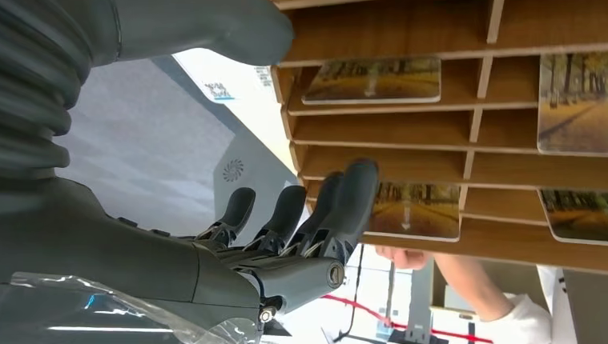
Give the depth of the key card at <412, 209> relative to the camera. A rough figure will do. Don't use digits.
nineteen centimetres
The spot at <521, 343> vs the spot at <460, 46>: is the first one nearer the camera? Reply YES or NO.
NO
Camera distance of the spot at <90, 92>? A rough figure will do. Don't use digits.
one hundred ninety-seven centimetres
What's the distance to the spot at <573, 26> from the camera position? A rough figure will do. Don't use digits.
thirteen centimetres
